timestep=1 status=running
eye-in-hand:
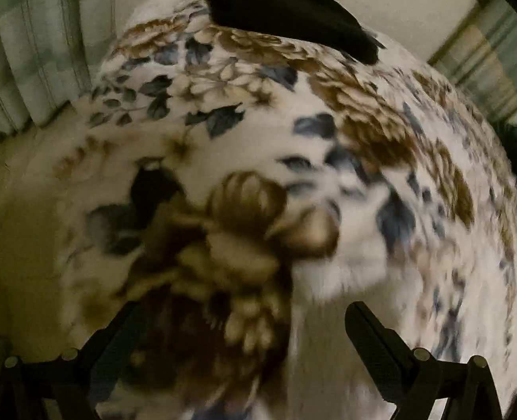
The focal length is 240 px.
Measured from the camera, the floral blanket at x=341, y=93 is 24.1 cm away.
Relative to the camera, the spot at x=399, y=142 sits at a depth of 23.3 cm.
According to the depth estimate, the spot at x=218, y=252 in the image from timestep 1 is 15.5 cm from the camera.
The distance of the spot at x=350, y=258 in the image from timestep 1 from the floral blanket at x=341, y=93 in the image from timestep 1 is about 18.4 cm.
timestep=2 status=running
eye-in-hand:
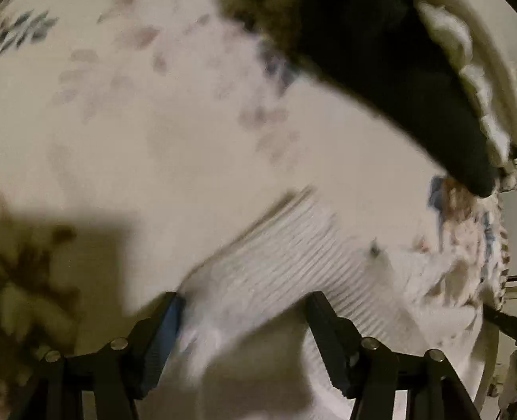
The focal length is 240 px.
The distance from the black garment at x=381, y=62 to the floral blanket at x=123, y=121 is 16.9 cm.
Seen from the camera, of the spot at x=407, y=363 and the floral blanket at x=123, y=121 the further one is the floral blanket at x=123, y=121.
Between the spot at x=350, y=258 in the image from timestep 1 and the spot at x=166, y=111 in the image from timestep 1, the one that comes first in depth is the spot at x=350, y=258 in the image from timestep 1.
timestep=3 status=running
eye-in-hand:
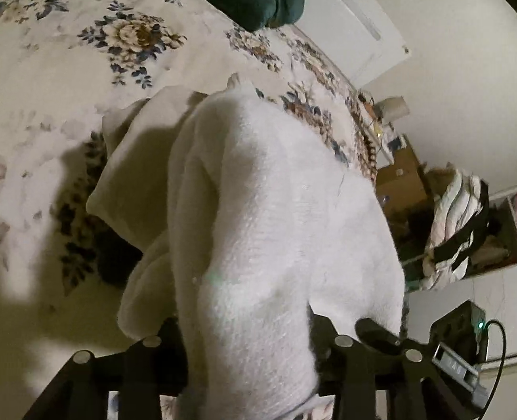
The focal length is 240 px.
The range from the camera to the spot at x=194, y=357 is 7.0 cm.
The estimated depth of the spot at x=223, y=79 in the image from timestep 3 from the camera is 42.8 cm.
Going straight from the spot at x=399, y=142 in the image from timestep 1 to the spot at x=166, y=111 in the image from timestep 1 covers 24.1 cm.
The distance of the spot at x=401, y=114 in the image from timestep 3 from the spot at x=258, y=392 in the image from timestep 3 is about 183.2 cm.
